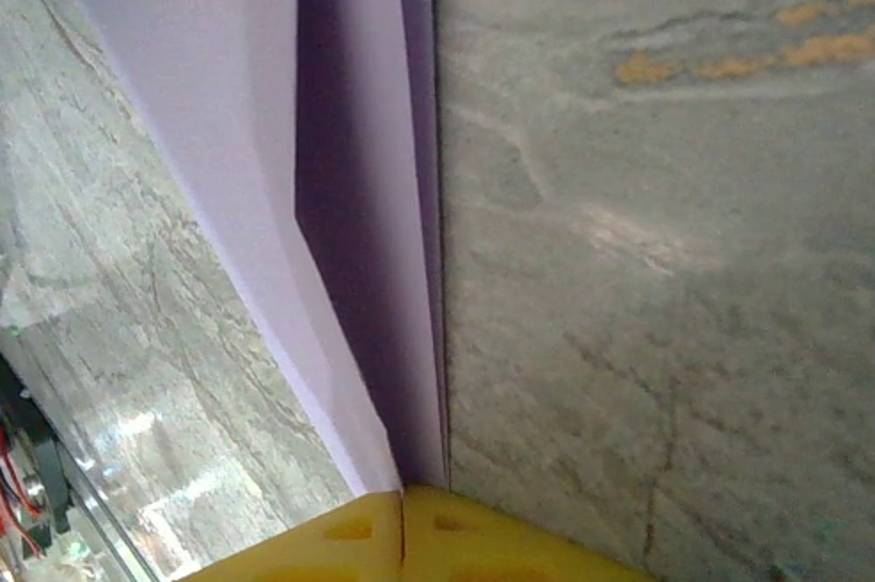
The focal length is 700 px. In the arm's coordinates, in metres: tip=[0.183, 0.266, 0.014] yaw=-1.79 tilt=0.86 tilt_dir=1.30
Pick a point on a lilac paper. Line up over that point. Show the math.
Lilac paper: pixel (355, 178)
Going straight down, the gripper lands at: (418, 516)
Offset right in the image ≈ -0.008 m
Offset up in the image ≈ 0.046 m
Image right, in the arm's axes = (cos(yaw), sin(yaw)) = (cos(-1.79), sin(-1.79)) = (-0.217, -0.976)
Image up, in the arm's axes = (-sin(yaw), cos(yaw)) = (0.976, -0.217)
Move = offset right × image right + offset up × image up = -0.008 × (-0.217, -0.976) + 0.046 × (0.976, -0.217) = (0.047, -0.002) m
New position = tip + move = (0.183, 0.266) + (0.047, -0.002) = (0.230, 0.264) m
Length of the move = √(0.047² + (-0.002)²) = 0.047 m
Lined up to begin with (within 0.02 m)? 0.047 ≥ 0.02, so no
